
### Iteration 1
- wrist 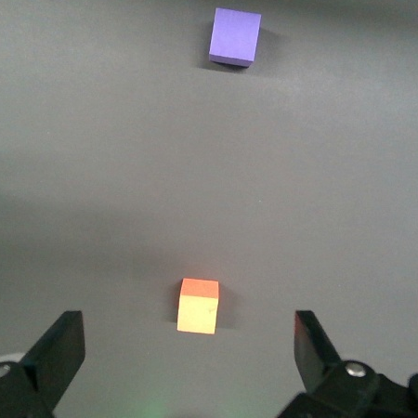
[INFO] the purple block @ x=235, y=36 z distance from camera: 47.7 cm

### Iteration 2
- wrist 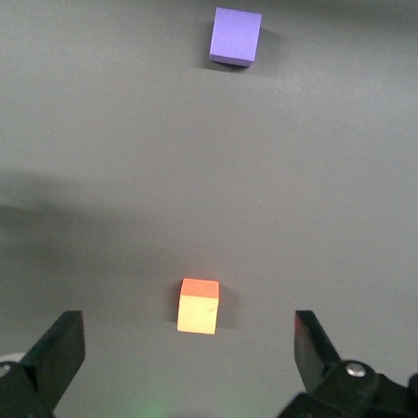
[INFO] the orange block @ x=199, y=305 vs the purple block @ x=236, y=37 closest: The purple block
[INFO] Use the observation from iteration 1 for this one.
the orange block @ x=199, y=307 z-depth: 55.7 cm
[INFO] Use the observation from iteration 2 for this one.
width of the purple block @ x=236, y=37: 6.1 cm
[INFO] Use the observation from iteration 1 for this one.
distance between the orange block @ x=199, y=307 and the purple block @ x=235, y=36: 39.6 cm
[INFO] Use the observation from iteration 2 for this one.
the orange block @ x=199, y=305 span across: 6.2 cm
